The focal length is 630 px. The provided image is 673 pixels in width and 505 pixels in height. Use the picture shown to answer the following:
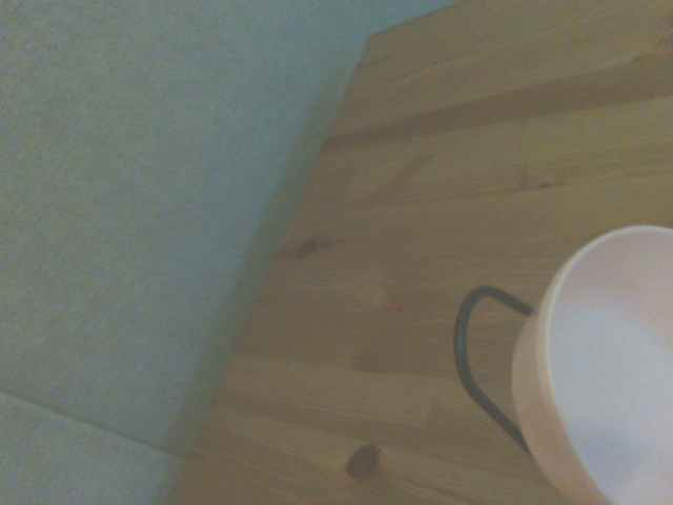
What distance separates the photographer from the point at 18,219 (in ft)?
1.685

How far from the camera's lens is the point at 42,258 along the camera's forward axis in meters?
0.526

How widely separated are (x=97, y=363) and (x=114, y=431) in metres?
0.063

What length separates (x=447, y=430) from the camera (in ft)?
1.227

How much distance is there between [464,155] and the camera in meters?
0.479

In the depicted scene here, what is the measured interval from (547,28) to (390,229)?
0.192 metres

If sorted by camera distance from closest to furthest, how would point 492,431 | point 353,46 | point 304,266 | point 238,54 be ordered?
point 492,431, point 304,266, point 238,54, point 353,46

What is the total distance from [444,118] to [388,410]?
9.58 inches

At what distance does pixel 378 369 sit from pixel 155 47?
1.230 feet

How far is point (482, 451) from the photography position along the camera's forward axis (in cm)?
35.3

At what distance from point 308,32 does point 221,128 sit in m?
0.175

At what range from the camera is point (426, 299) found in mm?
435

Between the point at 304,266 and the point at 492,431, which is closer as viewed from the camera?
the point at 492,431

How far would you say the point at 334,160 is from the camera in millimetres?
597

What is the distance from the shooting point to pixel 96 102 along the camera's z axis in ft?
1.835

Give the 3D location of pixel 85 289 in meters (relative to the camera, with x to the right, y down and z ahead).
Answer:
(-0.212, 0.026, 0.549)

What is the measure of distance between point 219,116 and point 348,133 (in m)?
0.139

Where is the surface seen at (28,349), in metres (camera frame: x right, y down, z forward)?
(-0.244, 0.072, 0.515)

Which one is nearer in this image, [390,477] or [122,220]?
[390,477]

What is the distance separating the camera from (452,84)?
0.531 metres

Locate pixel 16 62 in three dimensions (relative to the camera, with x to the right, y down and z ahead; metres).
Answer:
(-0.254, -0.159, 0.514)

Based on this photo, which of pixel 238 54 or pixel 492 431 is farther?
pixel 238 54

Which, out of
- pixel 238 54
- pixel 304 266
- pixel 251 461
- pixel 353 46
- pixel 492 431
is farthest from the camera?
pixel 353 46
